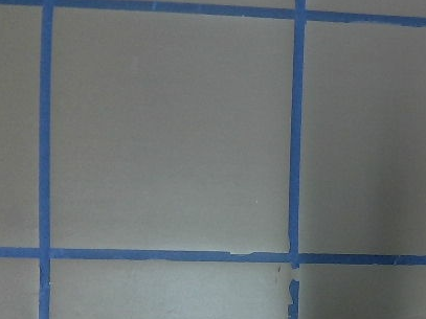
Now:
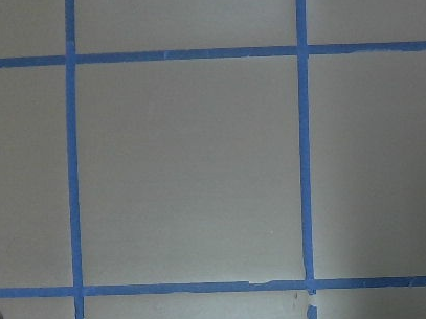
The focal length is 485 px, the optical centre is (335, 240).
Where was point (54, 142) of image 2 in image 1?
[25, 91]
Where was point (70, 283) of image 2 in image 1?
[36, 245]
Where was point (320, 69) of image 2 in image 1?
[318, 36]
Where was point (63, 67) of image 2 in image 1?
[39, 8]
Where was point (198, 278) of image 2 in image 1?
[176, 246]
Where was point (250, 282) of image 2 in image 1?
[232, 253]
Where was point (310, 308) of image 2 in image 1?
[292, 282]
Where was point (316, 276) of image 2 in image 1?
[300, 250]
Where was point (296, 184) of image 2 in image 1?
[285, 154]
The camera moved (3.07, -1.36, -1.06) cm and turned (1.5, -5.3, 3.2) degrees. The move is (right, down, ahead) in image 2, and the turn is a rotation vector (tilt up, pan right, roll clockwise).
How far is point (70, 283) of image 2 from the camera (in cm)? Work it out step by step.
In image 1: (36, 245)
Lens distortion: small
Corrected for the turn = (36, 245) rotated by (-1.5, 5.3, -3.2) degrees = (95, 272)
Disparity in x = 95 - 70 = 25 px
Pixels from centre = 95 - 335 = -240 px
Depth = (focal length × move right - pixels from centre × move ahead) / disparity = (485 × 3.07 - (-240) × (-1.06)) / 25 = (1488.95 - 254.4) / 25 = 1234.55 / 25 = 49.4 cm
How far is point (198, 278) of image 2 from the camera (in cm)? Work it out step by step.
In image 1: (176, 246)
Lens distortion: small
Corrected for the turn = (176, 246) rotated by (-1.5, 5.3, -3.2) degrees = (225, 266)
Disparity in x = 225 - 198 = 27 px
Pixels from centre = 225 - 335 = -110 px
Depth = (focal length × move right - pixels from centre × move ahead) / disparity = (485 × 3.07 - (-110) × (-1.06)) / 27 = (1488.95 - 116.6) / 27 = 1372.35 / 27 = 50.8 cm
